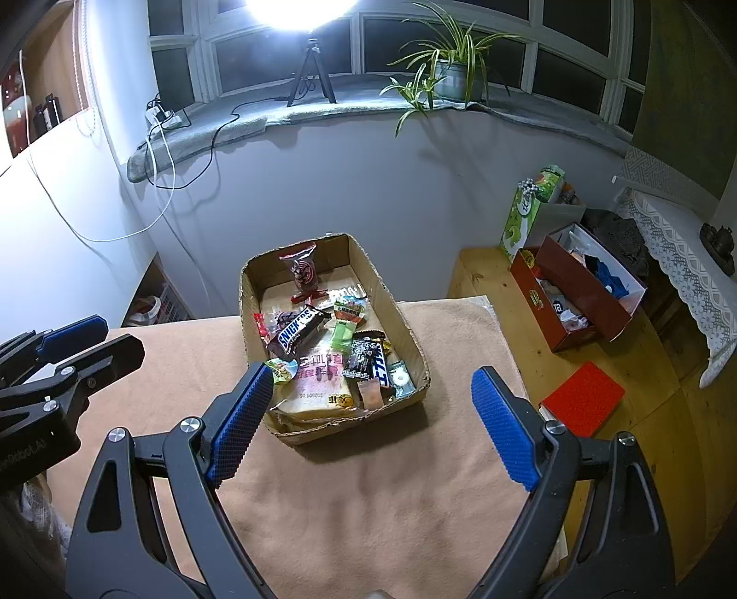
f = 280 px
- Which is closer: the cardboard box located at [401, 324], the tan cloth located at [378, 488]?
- The tan cloth.
